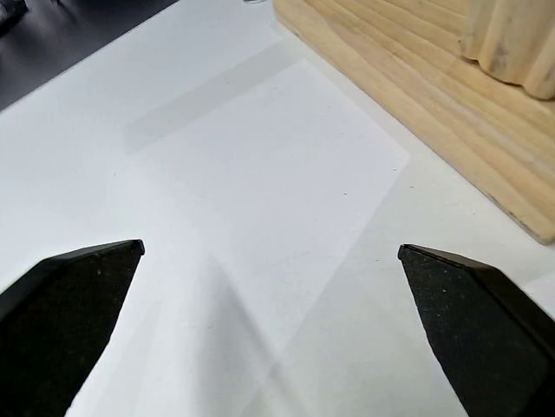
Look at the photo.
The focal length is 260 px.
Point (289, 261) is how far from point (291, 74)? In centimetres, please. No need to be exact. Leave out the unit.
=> 13
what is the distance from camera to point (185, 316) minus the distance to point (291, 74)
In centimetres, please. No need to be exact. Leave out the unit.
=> -7
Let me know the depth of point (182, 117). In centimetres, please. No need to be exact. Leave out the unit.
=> 19
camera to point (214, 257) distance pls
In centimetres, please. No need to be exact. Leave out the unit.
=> 12
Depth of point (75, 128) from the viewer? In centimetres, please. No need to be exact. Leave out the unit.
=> 22
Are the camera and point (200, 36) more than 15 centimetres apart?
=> Yes.
